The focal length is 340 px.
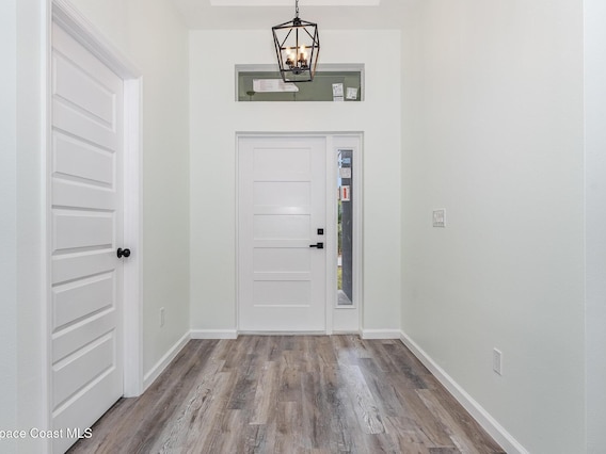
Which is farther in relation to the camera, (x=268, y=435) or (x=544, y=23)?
(x=268, y=435)

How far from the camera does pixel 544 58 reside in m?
1.47

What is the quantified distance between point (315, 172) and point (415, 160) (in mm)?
944

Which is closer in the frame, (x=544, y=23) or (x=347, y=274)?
(x=544, y=23)

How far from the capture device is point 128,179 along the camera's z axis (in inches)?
84.2

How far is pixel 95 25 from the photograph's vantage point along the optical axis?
168 centimetres

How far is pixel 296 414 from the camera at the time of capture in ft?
6.44

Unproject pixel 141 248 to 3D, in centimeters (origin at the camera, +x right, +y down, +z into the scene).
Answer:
(-105, 14, 218)

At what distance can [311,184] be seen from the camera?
11.1ft

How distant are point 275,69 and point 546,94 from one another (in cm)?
246

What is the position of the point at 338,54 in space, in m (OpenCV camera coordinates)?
(0.33, -1.64, 3.28)

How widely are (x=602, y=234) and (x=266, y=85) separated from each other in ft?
9.43

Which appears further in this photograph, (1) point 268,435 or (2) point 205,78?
(2) point 205,78

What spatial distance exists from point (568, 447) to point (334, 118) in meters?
2.79

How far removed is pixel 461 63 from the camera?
7.13 ft

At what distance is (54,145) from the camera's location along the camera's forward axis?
58.7 inches

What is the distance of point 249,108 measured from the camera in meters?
3.25

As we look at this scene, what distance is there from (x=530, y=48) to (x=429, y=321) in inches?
73.5

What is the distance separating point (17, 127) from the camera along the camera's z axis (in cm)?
122

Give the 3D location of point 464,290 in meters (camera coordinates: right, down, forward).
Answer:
(0.98, 0.39, 2.13)

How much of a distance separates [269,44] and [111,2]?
5.49ft

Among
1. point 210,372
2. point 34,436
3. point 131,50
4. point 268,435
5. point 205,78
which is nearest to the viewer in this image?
point 34,436

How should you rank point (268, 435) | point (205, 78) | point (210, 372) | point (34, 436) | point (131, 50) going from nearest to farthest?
point (34, 436) < point (268, 435) < point (131, 50) < point (210, 372) < point (205, 78)
